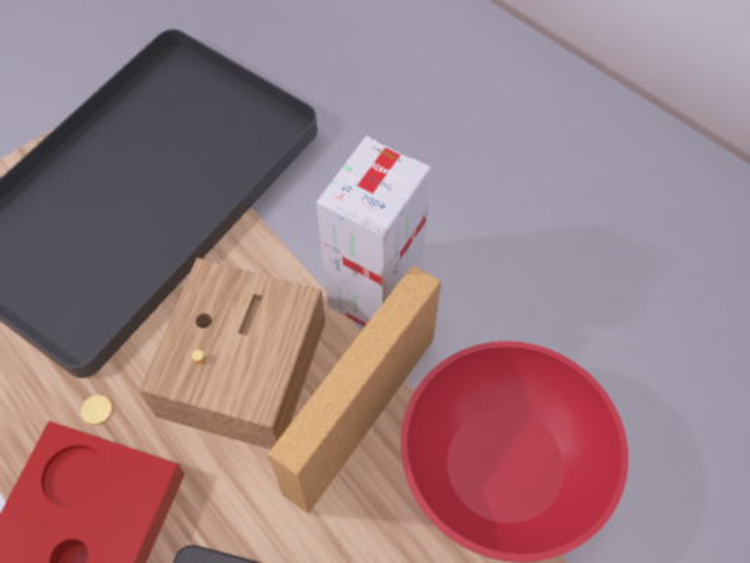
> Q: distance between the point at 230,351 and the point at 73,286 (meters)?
about 0.139 m
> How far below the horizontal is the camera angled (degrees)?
about 62°
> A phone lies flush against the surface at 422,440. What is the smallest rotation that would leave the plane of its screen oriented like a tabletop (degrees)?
about 54°
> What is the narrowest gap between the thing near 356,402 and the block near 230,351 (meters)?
about 0.017 m
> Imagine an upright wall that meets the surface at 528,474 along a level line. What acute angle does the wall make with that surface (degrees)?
about 90°
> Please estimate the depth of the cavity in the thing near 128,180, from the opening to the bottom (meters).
about 0.015 m
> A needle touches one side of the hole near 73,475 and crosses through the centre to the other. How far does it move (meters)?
about 0.036 m
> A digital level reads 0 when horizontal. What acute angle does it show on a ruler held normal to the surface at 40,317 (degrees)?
about 90°
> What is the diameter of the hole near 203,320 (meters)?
about 0.010 m
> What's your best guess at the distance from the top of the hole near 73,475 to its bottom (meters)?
about 0.006 m
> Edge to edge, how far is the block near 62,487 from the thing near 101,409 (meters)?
about 0.010 m
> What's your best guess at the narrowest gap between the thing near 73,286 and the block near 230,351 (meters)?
about 0.020 m
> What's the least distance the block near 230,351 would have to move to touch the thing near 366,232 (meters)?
about 0.010 m
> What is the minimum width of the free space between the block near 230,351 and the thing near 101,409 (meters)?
about 0.028 m
